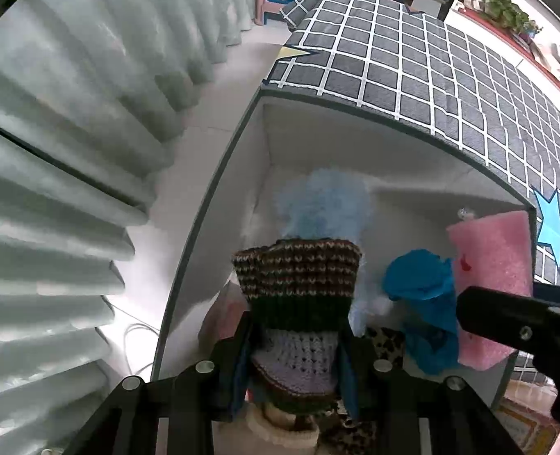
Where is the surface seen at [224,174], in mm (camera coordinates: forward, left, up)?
(124, 28, 27)

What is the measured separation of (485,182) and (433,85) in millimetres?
205

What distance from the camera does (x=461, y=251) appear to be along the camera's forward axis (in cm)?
8.5

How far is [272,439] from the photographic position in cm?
12.0

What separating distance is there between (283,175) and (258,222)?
47 millimetres

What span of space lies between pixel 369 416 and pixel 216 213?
0.115 meters

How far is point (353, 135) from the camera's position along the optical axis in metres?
0.146

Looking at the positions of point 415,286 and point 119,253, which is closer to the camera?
point 415,286

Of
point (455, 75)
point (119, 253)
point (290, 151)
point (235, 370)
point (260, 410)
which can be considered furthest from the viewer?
point (119, 253)

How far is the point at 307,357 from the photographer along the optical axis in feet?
0.278

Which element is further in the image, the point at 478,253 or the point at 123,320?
the point at 123,320

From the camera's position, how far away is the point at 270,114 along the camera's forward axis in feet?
0.489

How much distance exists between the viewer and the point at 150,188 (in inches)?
31.63

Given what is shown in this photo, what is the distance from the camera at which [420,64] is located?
25.2 centimetres

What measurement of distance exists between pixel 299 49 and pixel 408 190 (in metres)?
0.224

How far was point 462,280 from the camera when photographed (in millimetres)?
85

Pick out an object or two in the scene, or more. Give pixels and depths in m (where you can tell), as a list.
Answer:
- white box (401, 168): 0.160 m
- pink foam block (492, 271): 0.078 m
- crumpled blue cloth (422, 287): 0.140 m
- pale pleated curtain (53, 181)

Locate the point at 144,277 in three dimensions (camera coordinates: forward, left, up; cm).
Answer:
(77.4, 47.6, -16.3)
